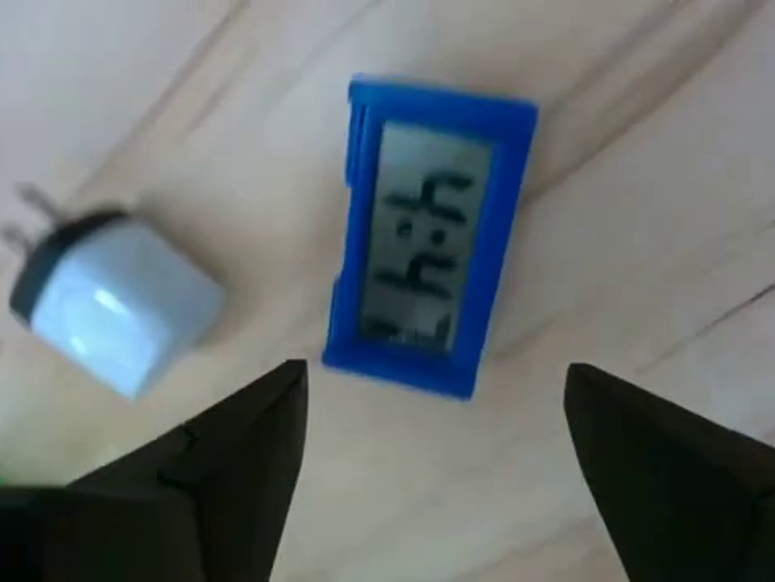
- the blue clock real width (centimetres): 3.3
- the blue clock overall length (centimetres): 6.2
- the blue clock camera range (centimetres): 10.3
